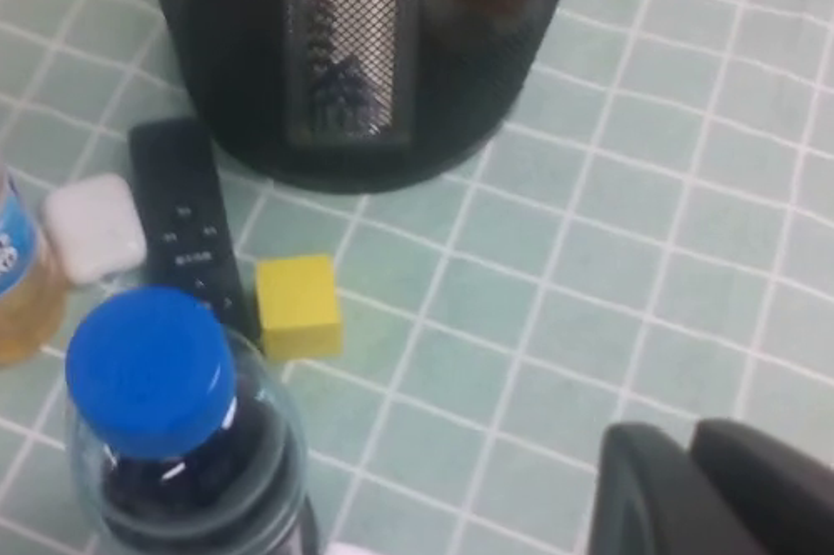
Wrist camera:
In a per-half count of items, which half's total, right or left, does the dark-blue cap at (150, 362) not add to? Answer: Right
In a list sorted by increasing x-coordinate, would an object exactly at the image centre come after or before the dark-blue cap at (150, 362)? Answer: After
